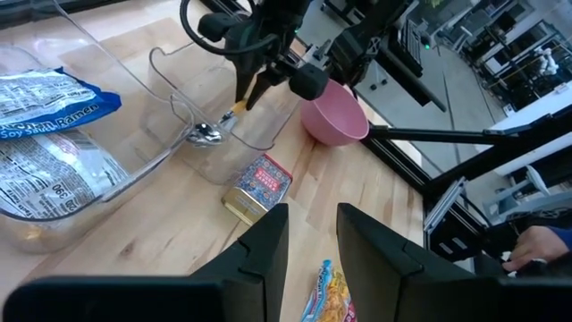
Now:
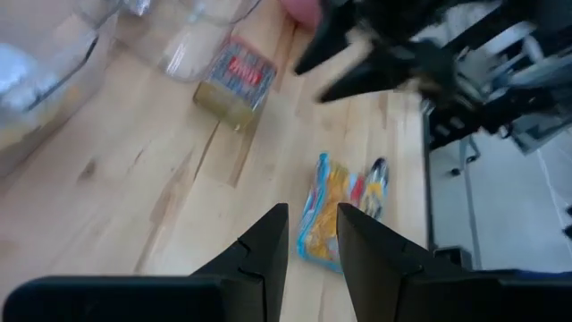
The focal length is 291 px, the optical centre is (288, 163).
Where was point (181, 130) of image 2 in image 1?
[207, 224]
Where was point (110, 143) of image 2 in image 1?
[149, 229]
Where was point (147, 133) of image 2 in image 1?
[179, 224]
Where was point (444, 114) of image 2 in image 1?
[446, 235]
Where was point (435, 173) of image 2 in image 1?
hidden
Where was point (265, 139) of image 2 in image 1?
hidden
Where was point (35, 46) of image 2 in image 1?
[115, 146]
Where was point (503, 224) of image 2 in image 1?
out of view
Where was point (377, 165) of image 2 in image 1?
hidden
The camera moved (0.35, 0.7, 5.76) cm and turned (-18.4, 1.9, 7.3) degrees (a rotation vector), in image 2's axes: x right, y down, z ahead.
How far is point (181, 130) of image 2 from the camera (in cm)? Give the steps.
Match in image 1: (207, 224)
Lens distortion: small
With the camera's turn undone = (207, 224) rotated by (18.4, -1.9, -7.3) degrees = (201, 140)
Parallax in x = 201 − 181 = 20 px
Pixels from centre = 201 − 288 = -87 px
Depth = (focal length × move right − pixels from centre × move ahead) / parallax = (291 × 0.35 − (-87) × 5.76) / 20 = (101.85 − (-501.12)) / 20 = 602.97 / 20 = 30.1 cm
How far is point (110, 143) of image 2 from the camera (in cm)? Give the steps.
Match in image 1: (149, 229)
Lens distortion: small
With the camera's turn undone = (149, 229) rotated by (18.4, -1.9, -7.3) degrees = (145, 152)
Parallax in x = 145 − 110 = 35 px
Pixels from centre = 145 − 288 = -143 px
Depth = (focal length × move right − pixels from centre × move ahead) / parallax = (291 × 0.35 − (-143) × 5.76) / 35 = (101.85 − (-823.68)) / 35 = 925.53 / 35 = 26.4 cm
